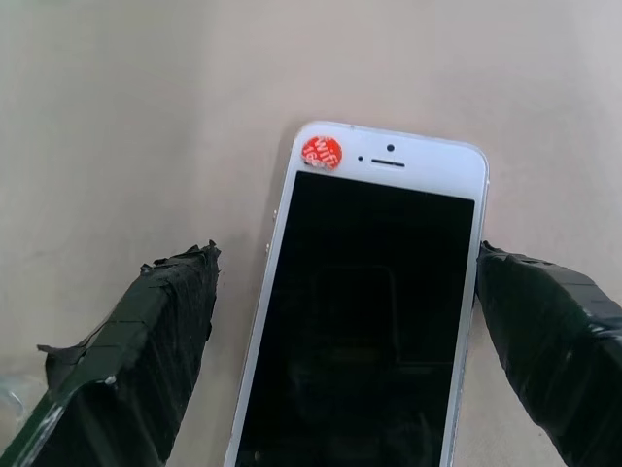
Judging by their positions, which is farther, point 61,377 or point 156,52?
point 156,52

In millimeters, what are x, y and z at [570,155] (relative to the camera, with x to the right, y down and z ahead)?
(78, -23, 112)

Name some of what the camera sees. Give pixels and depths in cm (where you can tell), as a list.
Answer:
- white smartphone [364,303]
- round orange sticker [323,152]: 11.0 cm

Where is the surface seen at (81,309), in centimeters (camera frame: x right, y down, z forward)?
(-6.6, 2.2, 11.0)

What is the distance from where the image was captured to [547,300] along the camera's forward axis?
6.8cm

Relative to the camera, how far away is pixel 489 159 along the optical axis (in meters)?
0.11

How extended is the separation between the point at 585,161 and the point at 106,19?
0.16 metres

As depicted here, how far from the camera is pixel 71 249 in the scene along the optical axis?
0.11 metres

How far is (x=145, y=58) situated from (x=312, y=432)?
0.12 metres

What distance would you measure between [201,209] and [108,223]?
29mm

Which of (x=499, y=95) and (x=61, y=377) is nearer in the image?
(x=61, y=377)

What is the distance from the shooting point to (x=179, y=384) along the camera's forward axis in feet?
0.24

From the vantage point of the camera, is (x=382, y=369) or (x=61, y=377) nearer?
(x=61, y=377)

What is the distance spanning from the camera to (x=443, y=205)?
10.5 centimetres

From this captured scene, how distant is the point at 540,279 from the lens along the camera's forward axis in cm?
7.2

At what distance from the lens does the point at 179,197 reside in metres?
0.12

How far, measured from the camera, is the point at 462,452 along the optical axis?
0.10 metres

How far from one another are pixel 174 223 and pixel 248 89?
0.157ft
